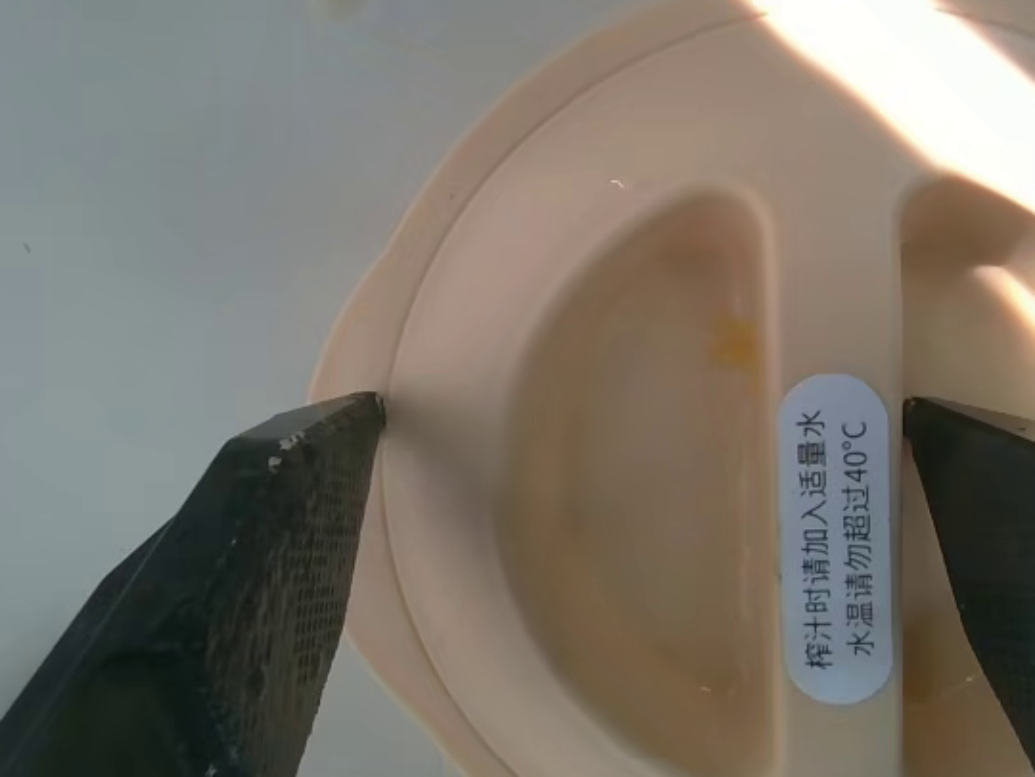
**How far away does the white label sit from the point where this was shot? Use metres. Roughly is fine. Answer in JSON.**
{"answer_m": 0.09}

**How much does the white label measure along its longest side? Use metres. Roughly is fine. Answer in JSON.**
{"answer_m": 0.04}

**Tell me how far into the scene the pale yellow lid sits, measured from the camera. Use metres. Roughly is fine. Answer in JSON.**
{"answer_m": 0.09}

